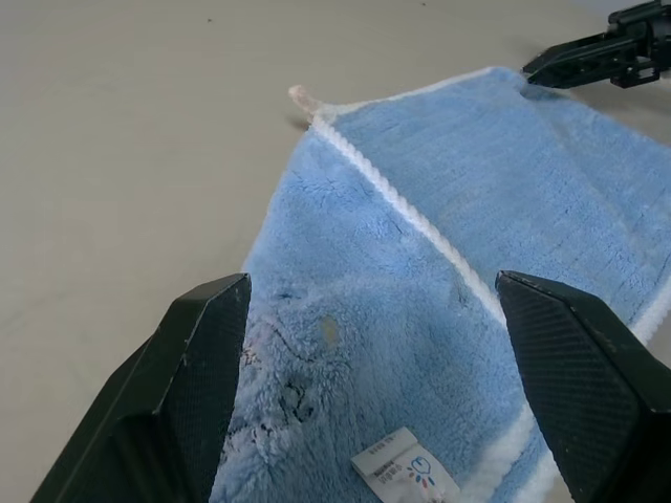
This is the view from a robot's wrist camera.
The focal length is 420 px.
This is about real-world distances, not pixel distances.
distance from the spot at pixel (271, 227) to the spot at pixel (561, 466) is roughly 13.4 cm
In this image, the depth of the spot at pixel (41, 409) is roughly 13.3 cm.
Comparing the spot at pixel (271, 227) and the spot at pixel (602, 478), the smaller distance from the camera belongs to the spot at pixel (602, 478).
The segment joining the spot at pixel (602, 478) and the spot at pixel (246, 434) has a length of 8.0 cm.
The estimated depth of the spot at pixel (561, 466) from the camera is 7.7 cm.
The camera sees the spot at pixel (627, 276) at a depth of 21.4 cm.
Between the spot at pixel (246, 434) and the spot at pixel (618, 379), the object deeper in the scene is the spot at pixel (246, 434).
